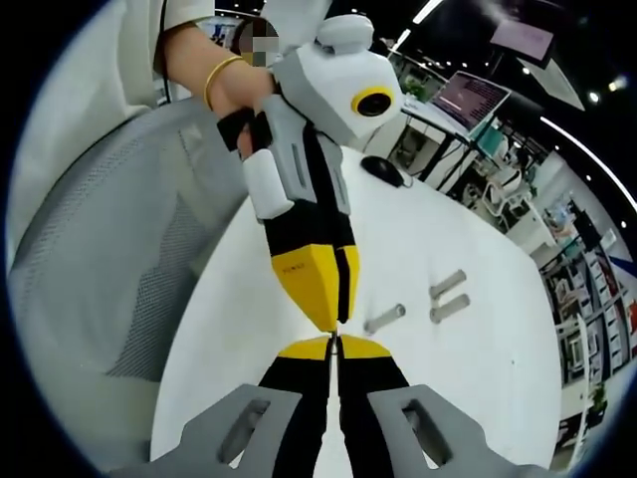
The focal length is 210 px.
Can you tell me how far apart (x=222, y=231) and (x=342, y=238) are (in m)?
0.207

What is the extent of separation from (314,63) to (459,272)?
0.295 m

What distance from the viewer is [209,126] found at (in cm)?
20.4

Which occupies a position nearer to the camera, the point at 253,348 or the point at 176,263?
the point at 253,348

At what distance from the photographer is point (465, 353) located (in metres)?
0.252

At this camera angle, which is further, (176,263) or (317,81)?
(176,263)

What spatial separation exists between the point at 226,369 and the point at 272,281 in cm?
11.2

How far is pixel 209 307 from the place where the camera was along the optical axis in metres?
0.186

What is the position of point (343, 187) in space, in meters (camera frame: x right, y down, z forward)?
(0.011, -0.041, 0.151)

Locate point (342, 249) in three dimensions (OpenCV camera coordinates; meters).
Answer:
(0.008, 0.004, 0.125)

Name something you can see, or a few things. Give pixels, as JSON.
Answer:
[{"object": "thin cotter pin", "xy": [335, 338]}]

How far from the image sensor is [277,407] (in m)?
0.046

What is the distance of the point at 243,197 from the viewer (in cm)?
29.3

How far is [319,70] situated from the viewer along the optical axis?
8.4 centimetres

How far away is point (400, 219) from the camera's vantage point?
390mm

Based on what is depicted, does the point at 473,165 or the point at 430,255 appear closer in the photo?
the point at 430,255

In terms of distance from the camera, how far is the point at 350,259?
0.418 ft

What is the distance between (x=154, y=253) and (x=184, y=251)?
0.046 m
